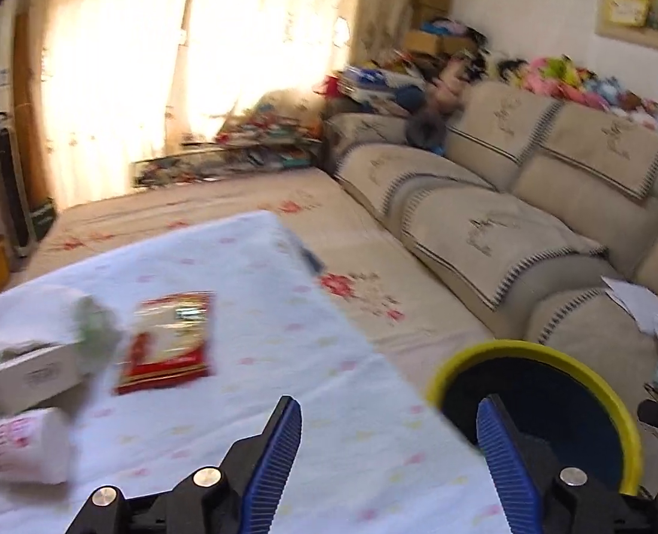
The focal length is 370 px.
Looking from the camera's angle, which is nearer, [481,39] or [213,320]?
[213,320]

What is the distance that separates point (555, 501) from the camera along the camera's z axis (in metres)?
0.055

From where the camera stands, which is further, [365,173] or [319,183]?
[319,183]

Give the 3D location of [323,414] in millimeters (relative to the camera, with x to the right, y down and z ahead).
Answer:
(-5, 95, 227)

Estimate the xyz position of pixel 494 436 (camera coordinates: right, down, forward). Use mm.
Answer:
(45, 46, 86)

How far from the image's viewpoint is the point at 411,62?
2330mm

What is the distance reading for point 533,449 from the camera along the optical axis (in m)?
0.071

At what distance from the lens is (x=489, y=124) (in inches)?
68.21

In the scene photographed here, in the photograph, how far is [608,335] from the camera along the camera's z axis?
677 millimetres

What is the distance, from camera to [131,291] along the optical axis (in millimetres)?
317

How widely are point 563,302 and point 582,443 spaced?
60.8 centimetres

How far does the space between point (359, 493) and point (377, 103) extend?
2.230m

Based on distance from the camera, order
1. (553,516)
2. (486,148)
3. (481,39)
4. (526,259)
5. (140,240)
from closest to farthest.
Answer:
(553,516) → (526,259) → (140,240) → (486,148) → (481,39)

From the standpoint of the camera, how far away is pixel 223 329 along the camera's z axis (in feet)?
0.956

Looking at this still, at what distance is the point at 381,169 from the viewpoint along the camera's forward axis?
1.672 meters

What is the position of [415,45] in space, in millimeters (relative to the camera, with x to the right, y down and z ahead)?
(535, -1590, 2224)

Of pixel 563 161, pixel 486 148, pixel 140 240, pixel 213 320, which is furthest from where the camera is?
pixel 486 148

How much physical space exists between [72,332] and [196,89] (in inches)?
101.67

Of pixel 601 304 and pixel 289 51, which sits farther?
pixel 289 51

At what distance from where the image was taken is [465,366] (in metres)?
0.339

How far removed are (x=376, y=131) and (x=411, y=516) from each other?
2043 millimetres

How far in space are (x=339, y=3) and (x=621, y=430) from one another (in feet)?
9.549

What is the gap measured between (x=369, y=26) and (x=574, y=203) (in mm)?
2059
